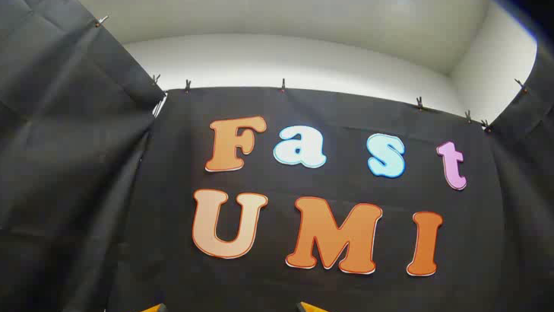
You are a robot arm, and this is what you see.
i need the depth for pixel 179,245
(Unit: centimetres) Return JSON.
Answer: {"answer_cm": 82.3}
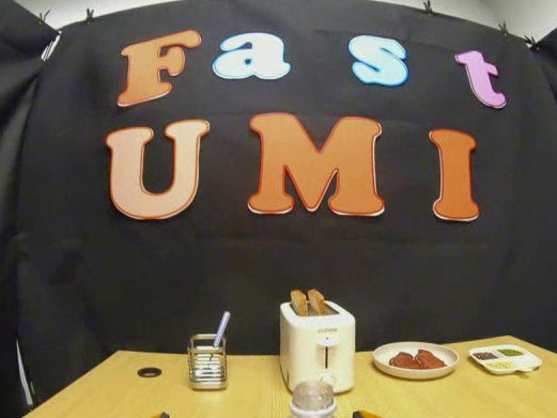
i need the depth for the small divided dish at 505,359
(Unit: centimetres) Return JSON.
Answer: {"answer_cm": 59.2}
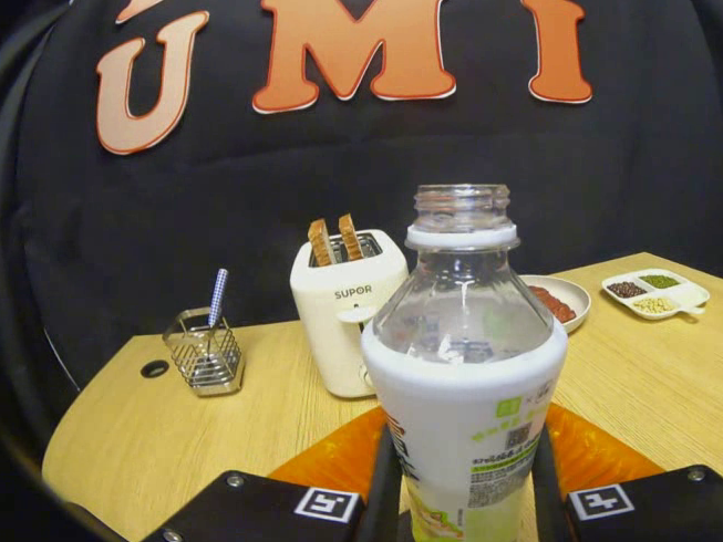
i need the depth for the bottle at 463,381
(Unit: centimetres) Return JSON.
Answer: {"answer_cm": 7.9}
